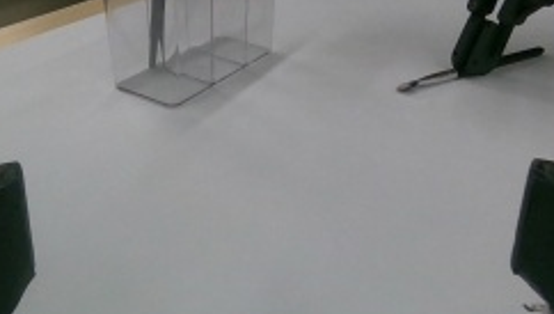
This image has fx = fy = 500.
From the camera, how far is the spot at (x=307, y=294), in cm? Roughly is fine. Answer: 20
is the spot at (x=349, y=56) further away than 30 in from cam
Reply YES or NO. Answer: NO.
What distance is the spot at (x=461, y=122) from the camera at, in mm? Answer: 330
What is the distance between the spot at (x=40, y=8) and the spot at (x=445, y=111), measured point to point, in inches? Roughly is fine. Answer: 65
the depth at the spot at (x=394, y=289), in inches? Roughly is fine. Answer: 8
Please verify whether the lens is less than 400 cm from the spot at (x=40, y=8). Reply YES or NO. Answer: YES.
